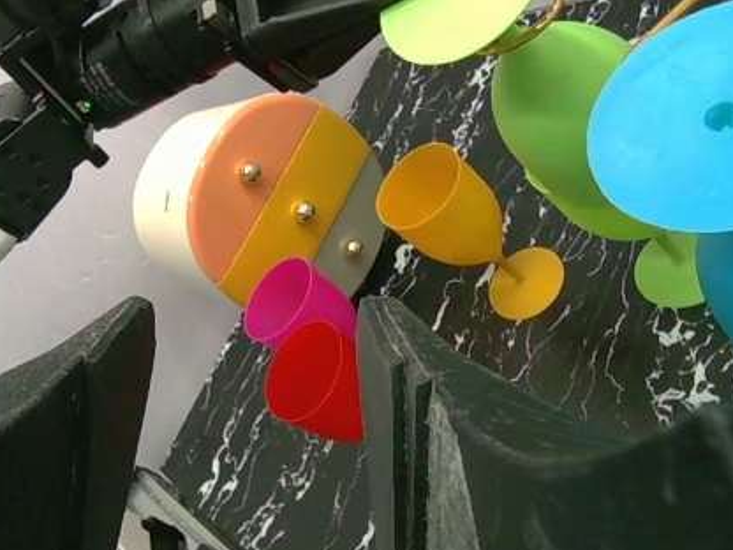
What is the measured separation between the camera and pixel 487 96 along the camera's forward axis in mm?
833

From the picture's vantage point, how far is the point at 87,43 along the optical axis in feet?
1.114

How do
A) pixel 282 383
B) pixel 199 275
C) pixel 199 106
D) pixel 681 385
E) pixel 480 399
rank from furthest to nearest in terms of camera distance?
pixel 199 106
pixel 199 275
pixel 282 383
pixel 681 385
pixel 480 399

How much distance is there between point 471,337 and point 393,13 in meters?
0.422

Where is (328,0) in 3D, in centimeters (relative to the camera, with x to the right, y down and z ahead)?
(-1.7, -12.0, 29.7)

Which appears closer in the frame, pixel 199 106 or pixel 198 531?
pixel 198 531

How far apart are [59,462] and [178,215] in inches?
23.88

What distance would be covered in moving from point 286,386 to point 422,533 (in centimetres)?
47.7

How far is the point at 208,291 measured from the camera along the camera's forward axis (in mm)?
704

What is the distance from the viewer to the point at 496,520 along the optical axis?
0.206ft

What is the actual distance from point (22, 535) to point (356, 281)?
0.705 m

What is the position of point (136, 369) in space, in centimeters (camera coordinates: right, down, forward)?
(-4.3, 1.8, 12.7)

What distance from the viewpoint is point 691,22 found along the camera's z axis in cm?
21.7

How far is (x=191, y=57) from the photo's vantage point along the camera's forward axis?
1.088 feet

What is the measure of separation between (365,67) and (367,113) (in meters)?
0.113

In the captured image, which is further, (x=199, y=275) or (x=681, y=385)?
(x=199, y=275)

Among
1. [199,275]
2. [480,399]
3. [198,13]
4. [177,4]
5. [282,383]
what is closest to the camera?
[480,399]

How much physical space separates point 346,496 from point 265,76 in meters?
0.466

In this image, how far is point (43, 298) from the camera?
82.1cm

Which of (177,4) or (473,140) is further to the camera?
(473,140)

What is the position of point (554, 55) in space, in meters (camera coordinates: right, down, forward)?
(0.086, -0.102, 0.325)

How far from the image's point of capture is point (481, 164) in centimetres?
77.8

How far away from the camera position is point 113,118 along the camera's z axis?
36.4cm
